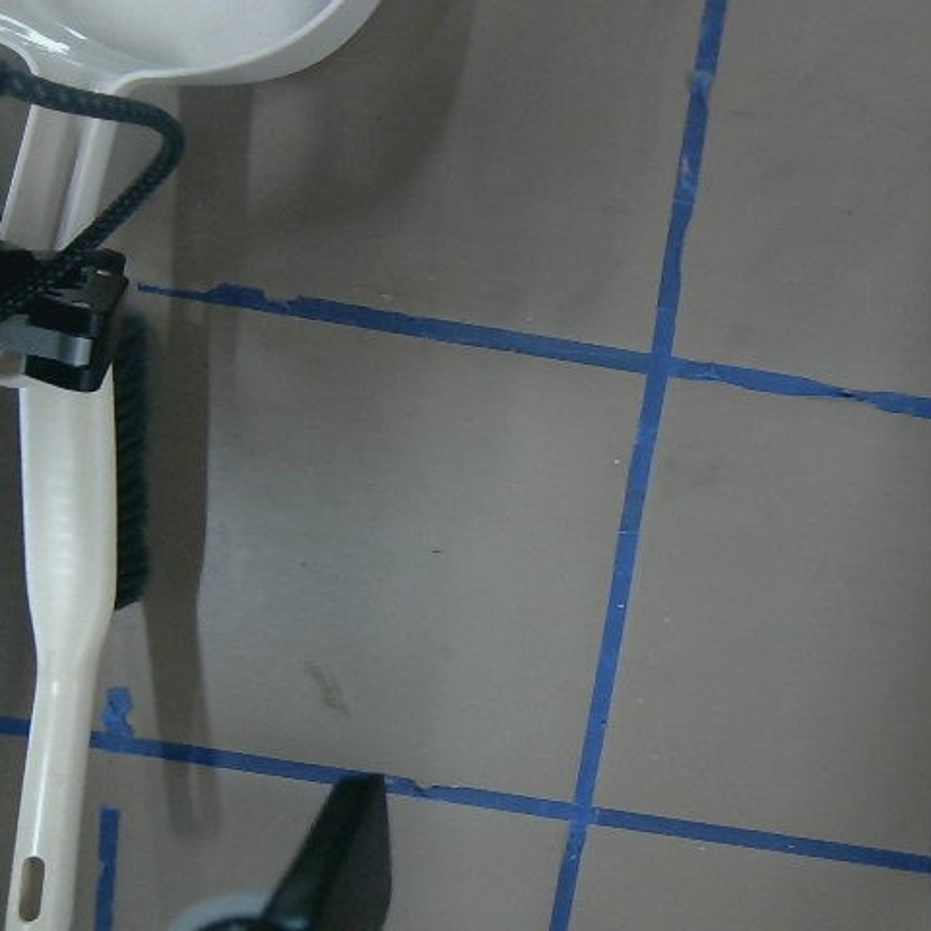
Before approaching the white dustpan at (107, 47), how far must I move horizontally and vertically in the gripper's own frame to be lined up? left 21.8 cm, then up 21.0 cm
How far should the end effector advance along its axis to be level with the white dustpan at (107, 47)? 24.7 cm
